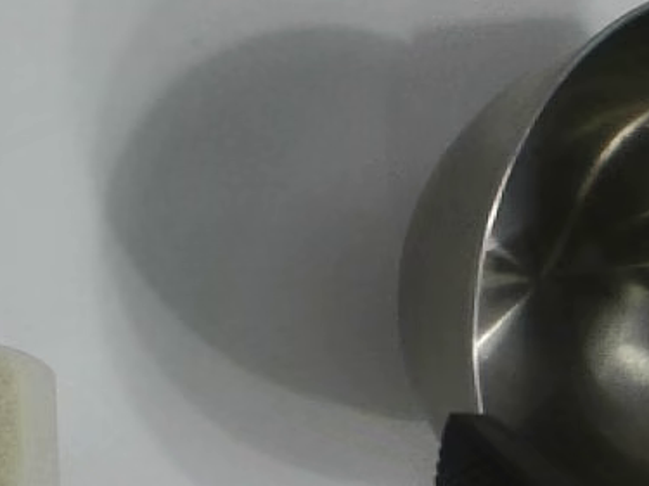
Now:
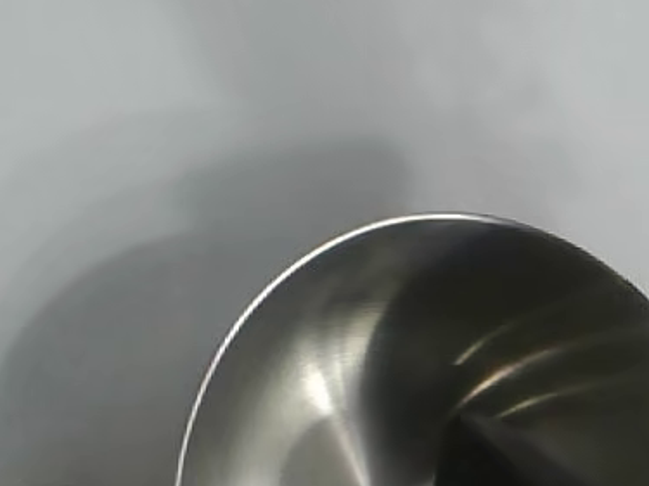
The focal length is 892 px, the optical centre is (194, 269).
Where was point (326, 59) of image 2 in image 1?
out of view
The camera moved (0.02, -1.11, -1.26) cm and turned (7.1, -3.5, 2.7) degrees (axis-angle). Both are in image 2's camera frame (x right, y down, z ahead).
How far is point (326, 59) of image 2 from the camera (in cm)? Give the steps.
Match in image 1: out of view, so can't triangulate
Depth ≈ 42.4 cm
